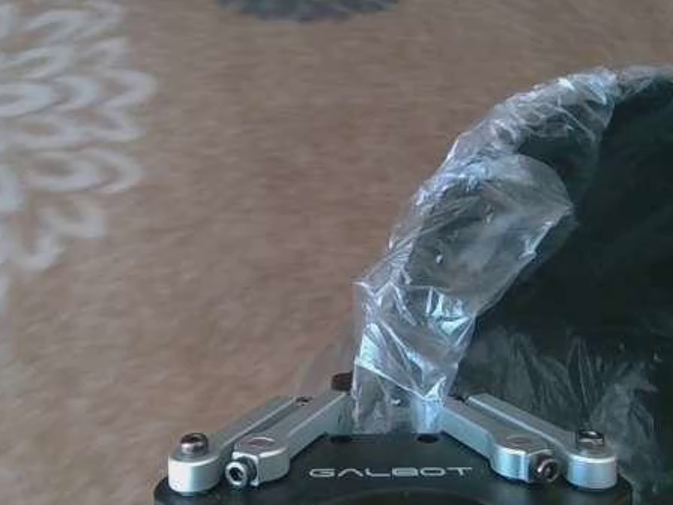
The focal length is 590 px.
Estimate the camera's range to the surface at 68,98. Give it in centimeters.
roughly 53.8 cm
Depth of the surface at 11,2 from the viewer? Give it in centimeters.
roughly 57.3 cm
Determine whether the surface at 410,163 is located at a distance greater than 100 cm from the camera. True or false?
false
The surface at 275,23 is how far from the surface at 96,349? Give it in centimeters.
roughly 36.7 cm
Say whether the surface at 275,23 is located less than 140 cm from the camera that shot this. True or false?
true
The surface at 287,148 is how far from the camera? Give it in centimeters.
roughly 54.8 cm
